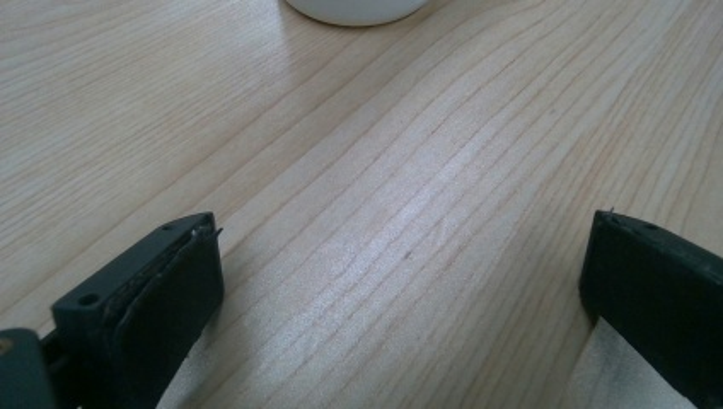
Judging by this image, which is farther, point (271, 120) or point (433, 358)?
point (271, 120)

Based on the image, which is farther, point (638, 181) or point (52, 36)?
point (52, 36)

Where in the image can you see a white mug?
(353, 9)

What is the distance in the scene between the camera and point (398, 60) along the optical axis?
0.437ft

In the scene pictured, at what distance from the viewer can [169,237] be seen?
0.070m

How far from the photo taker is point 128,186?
0.367 feet

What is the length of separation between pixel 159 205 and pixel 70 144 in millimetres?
41

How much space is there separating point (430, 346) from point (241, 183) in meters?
0.071

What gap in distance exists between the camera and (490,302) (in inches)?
3.79

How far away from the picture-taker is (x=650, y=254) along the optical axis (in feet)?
0.222

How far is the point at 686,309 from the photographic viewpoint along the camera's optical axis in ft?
0.204

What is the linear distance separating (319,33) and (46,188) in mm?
104

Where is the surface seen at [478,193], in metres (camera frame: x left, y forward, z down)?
(-0.035, 0.110, -0.003)

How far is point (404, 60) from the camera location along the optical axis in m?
0.133

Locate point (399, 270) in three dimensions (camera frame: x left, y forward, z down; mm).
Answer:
(-10, 100, 18)

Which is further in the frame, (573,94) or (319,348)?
(573,94)

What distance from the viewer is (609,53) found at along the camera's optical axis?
0.436 ft

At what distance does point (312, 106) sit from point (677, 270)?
0.104 m
